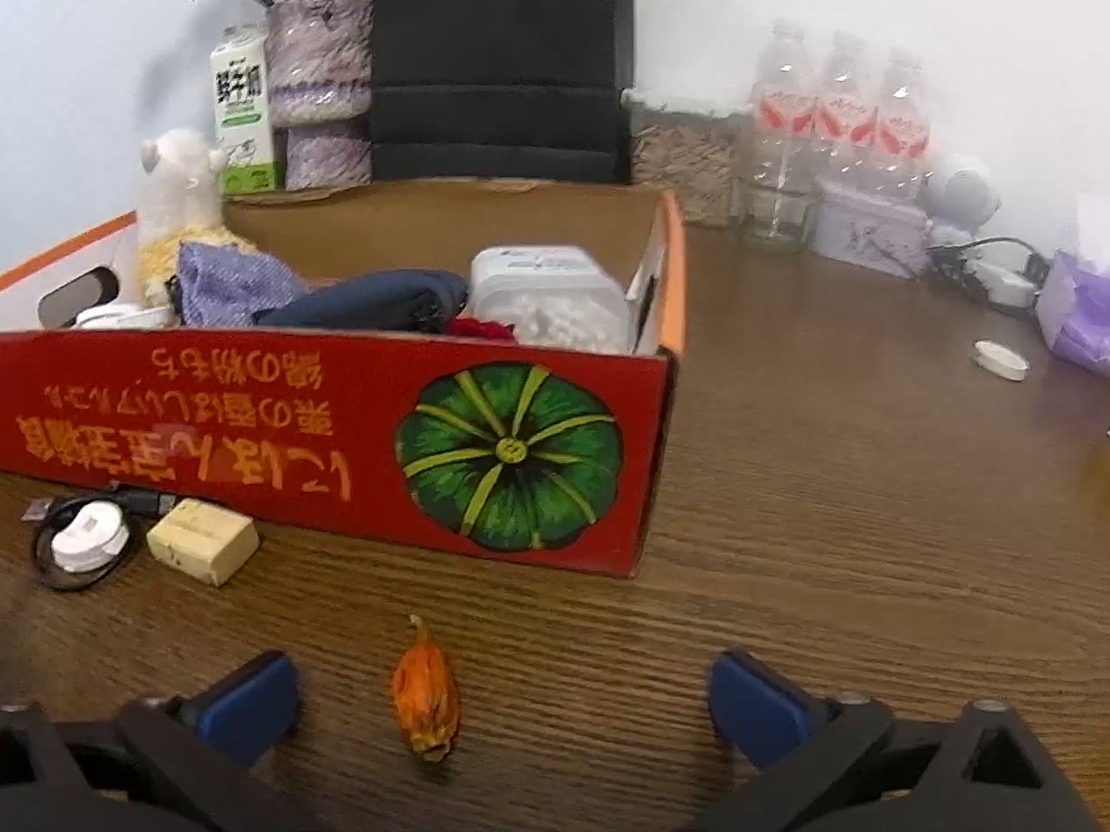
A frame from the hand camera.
Query: At what distance from the camera does the red cardboard box appear?
Result: 6.6 inches
Query: If you measured straight from the red cardboard box at [472, 446] to the white container at [555, 296] with a ruler, what would you get?
Result: 4.7 inches
Query: What's the minimum gripper opening that fits around the small orange dried fruit?
Result: 0.6 inches
Query: What distance is the small orange dried fruit from the camera at?
Result: 5.7 inches
